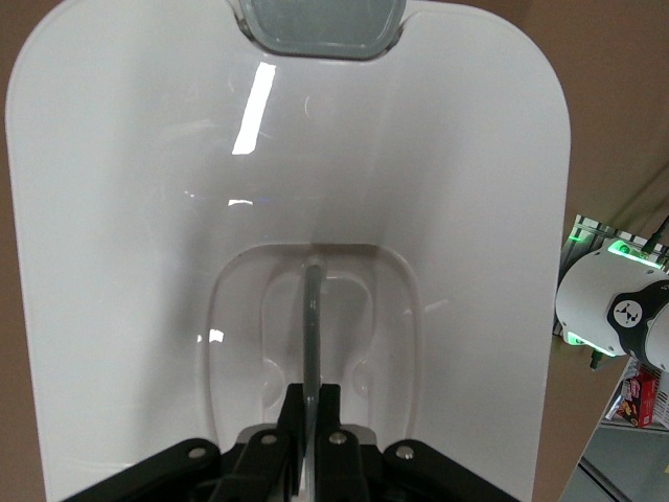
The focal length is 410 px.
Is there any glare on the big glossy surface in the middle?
Yes, a few bright reflections
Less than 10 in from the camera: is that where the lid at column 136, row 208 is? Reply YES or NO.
YES
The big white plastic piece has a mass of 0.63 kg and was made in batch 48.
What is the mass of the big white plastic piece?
0.63 kg
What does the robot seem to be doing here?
Reaching for or handling a white plastic object
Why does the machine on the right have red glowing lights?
Its glowing lights are green, not red
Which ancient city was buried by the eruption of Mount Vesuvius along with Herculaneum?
Pompeii
